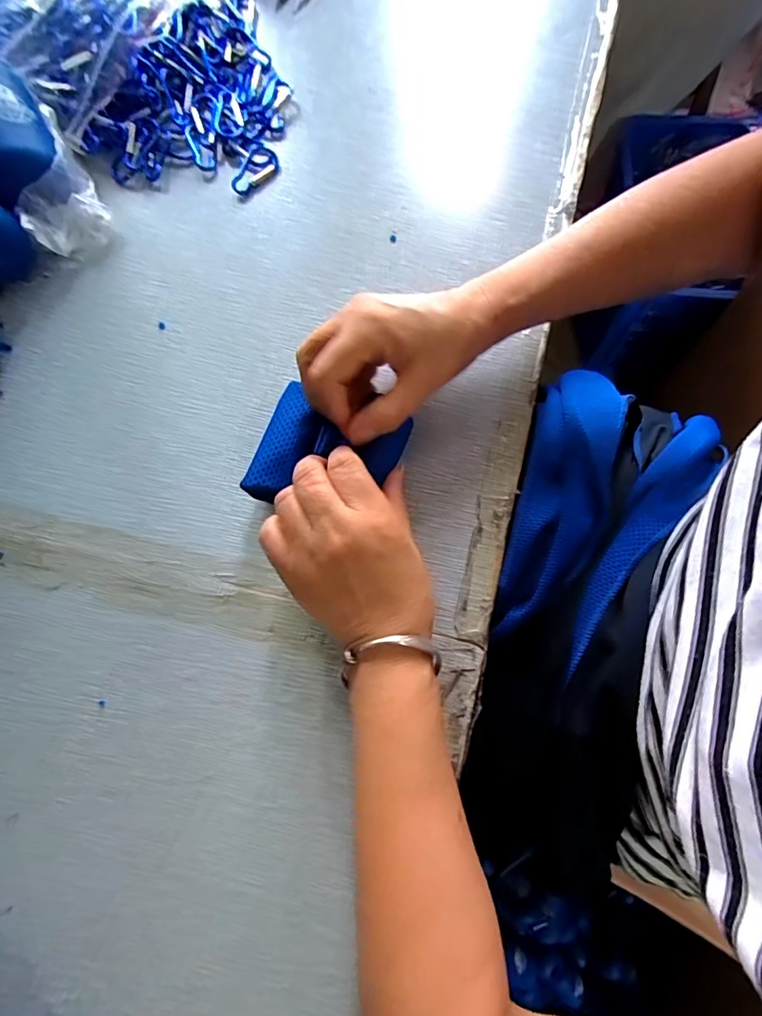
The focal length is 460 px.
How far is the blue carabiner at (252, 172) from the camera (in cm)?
36.1
